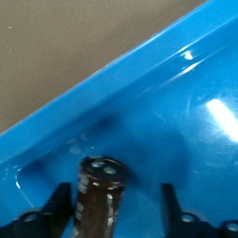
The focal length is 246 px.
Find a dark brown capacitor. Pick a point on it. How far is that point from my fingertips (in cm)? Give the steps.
Where the fingertips would meet: pixel (115, 203), depth: about 16.4 cm
Dark brown capacitor: pixel (97, 210), depth: about 12.7 cm
Forward = object depth - fingertip depth = 12.7 - 16.4 = -3.7 cm
Right of the fingertips: about -0.7 cm
Down from the fingertips: about -1.0 cm
Straight-line distance = sqrt(forward^2 + right^2 + down^2) = sqrt((-3.7)^2 + (-0.7)^2 + (-1.0)^2) = 3.9 cm
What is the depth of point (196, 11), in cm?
10.8
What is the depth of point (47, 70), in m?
0.150
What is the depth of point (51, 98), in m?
0.153
